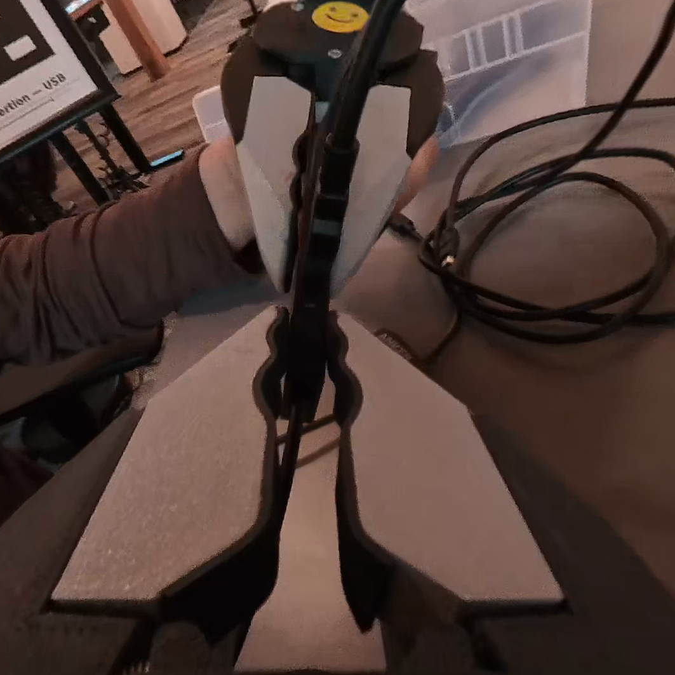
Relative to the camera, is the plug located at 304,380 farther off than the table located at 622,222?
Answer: nope
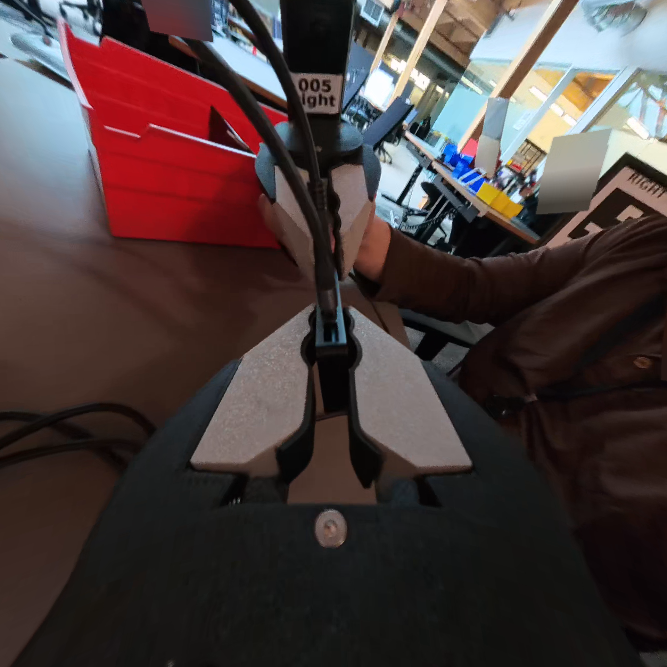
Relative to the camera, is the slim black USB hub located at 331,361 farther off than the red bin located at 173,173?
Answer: nope
